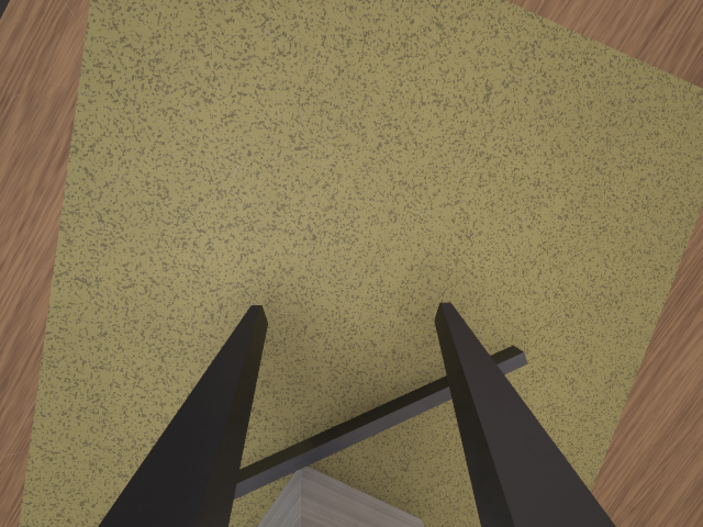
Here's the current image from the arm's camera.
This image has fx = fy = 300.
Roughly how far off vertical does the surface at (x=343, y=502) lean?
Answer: 0°
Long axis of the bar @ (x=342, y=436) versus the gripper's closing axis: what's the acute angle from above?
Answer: 20°
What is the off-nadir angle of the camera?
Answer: 13°
